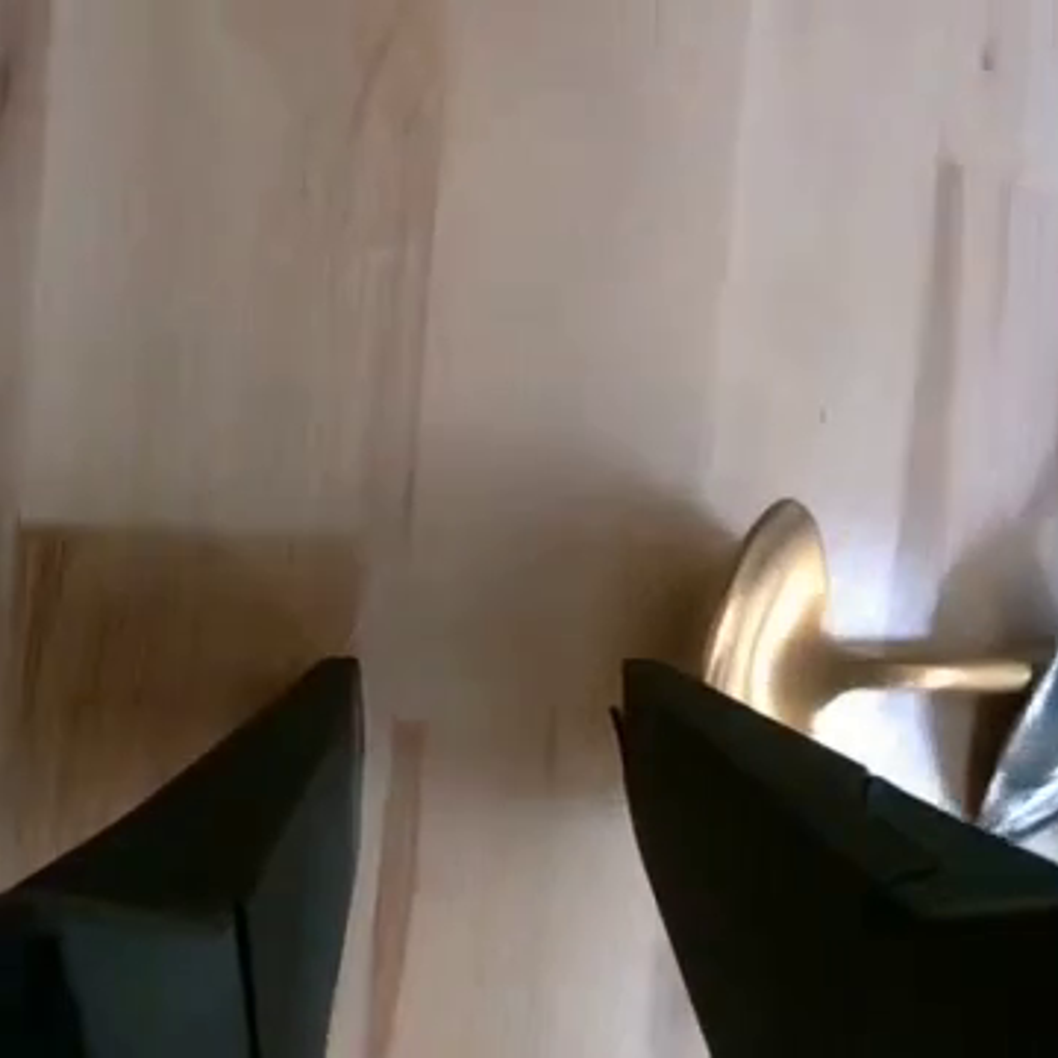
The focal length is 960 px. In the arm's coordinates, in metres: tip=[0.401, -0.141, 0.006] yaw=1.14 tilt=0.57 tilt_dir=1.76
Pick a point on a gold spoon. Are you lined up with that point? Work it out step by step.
Gold spoon: at (786, 624)
Going straight down, the gripper lands at: (482, 680)
Gap right in the image ≈ 0.043 m
Gap up in the image ≈ 0.005 m
Image right, in the arm's axes = (cos(yaw), sin(yaw)) = (cos(1.14), sin(1.14)) = (0.418, 0.909)
Image up, in the arm's axes = (-sin(yaw), cos(yaw)) = (-0.909, 0.418)
Move = gap right · image right + gap up · image up = 0.043 · (0.418, 0.909) + 0.005 · (-0.909, 0.418) = (0.013, 0.041) m
New position = tip + move = (0.401, -0.141) + (0.013, 0.041) = (0.414, -0.100) m
Distance to move = √(0.013² + 0.041²) = 0.043 m
Lined up (within 0.02 m)? 0.043 ≥ 0.02, so no
